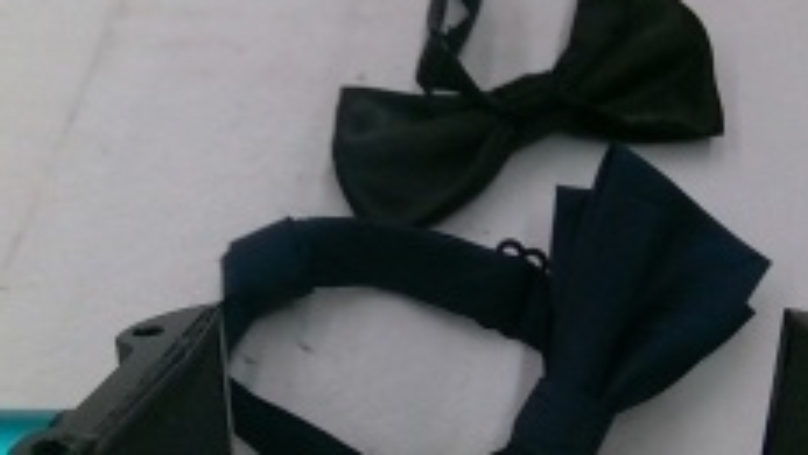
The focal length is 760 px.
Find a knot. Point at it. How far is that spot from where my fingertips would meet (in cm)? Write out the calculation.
Where the fingertips would meet: at (488, 364), depth ≈ 11.4 cm
Knot: at (564, 421), depth ≈ 15.2 cm
Forward = object depth - fingertip depth = 15.2 - 11.4 = 3.8 cm
Right of the fingertips ≈ 1.9 cm
Down from the fingertips ≈ 1.4 cm
Total distance = √(forward² + right² + down²) = √(3.8² + 1.9² + 1.4²) = 4.5 cm
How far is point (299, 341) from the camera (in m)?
0.185
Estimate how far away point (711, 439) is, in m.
0.168
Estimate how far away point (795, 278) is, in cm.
18.0
